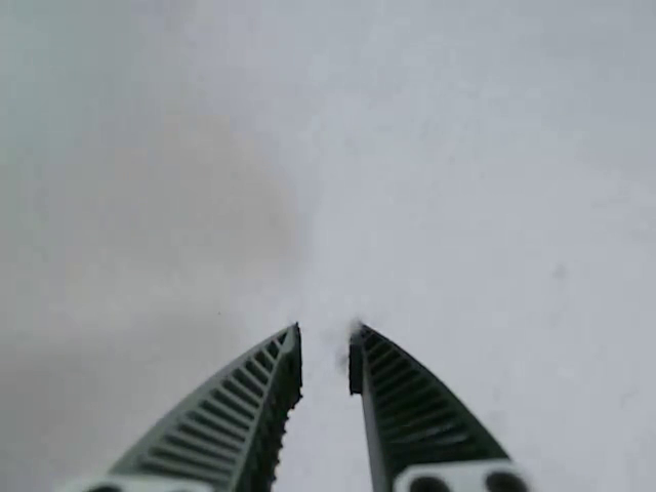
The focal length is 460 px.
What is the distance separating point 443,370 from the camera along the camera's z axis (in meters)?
0.171

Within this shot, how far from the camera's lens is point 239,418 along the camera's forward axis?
93 mm

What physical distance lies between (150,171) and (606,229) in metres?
0.176

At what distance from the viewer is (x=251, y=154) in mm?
169

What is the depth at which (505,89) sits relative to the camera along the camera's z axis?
7.29 inches

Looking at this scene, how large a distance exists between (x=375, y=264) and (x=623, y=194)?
10.7cm

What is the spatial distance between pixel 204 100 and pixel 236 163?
2.5 centimetres

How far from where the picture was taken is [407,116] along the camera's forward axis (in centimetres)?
17.9

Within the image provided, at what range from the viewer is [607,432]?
0.582ft

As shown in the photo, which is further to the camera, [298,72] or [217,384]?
[298,72]

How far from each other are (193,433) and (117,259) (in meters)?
0.090

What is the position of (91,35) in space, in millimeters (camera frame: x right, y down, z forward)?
(-84, -75, 165)

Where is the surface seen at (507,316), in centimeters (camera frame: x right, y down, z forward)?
(6.8, 2.6, 17.7)

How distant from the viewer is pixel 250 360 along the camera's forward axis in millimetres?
112

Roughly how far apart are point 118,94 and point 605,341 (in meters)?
0.204

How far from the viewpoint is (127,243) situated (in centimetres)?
16.0

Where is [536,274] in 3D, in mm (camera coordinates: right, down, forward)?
(81, 10, 180)

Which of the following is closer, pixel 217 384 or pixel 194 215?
pixel 217 384

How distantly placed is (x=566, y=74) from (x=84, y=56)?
0.185 metres

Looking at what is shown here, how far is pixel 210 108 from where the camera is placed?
16.8 cm
